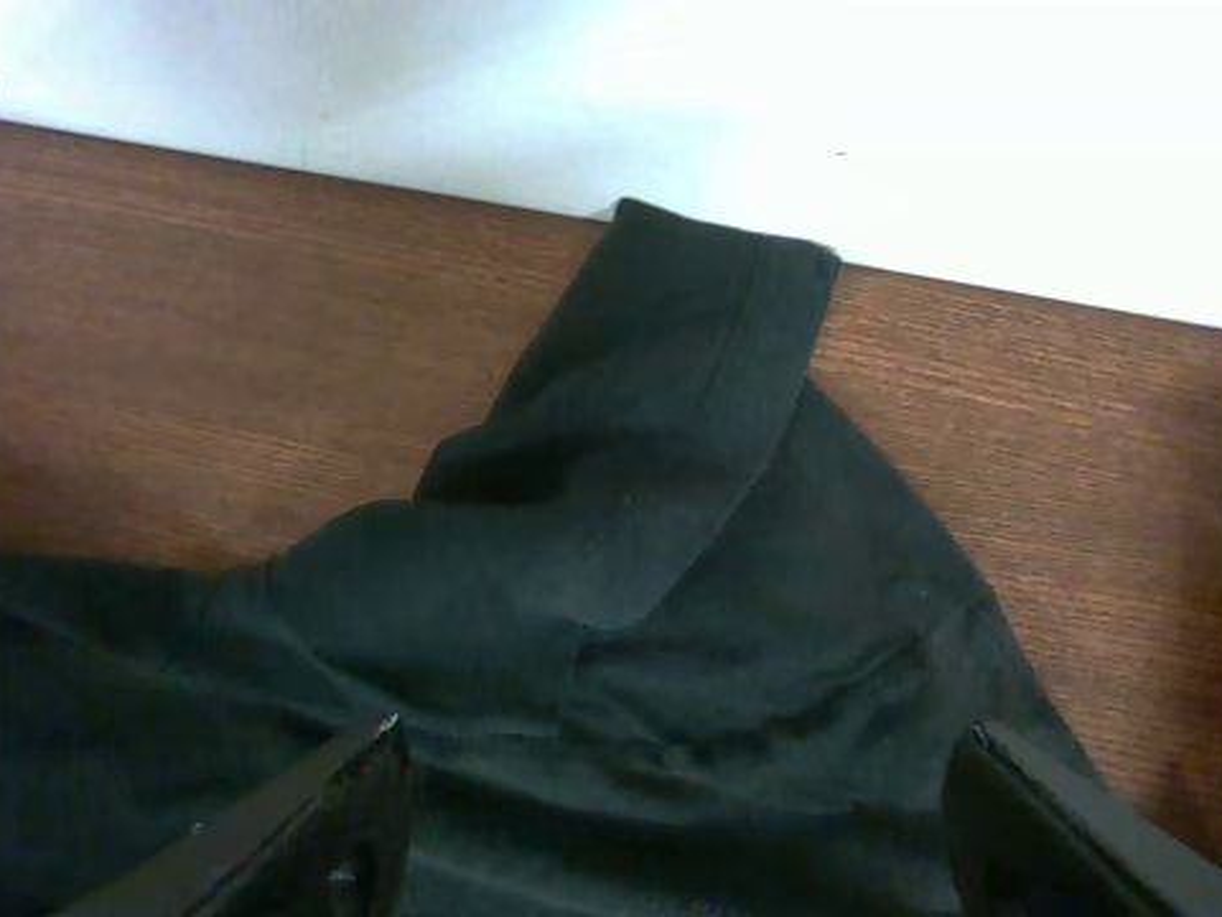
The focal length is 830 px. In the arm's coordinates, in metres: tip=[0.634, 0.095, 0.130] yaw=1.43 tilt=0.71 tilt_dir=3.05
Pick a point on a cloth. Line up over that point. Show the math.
Cloth: pixel (665, 620)
Where the gripper would land: (701, 721)
Gap right in the image: about -0.010 m
Gap up in the image: about 0.027 m
Image right, in the arm's axes = (cos(yaw), sin(yaw)) = (cos(1.43), sin(1.43)) = (0.140, 0.990)
Image up, in the arm's axes = (-sin(yaw), cos(yaw)) = (-0.990, 0.140)
Move = gap right * image right + gap up * image up = -0.010 * (0.140, 0.990) + 0.027 * (-0.990, 0.140) = (-0.028, -0.006) m
Target = tip + move = (0.634, 0.095) + (-0.028, -0.006) = (0.606, 0.089) m
Length of the move = sqrt((-0.028)^2 + (-0.006)^2) = 0.029 m
Lined up before moving (within 0.02 m)? 0.029 >= 0.02, so no
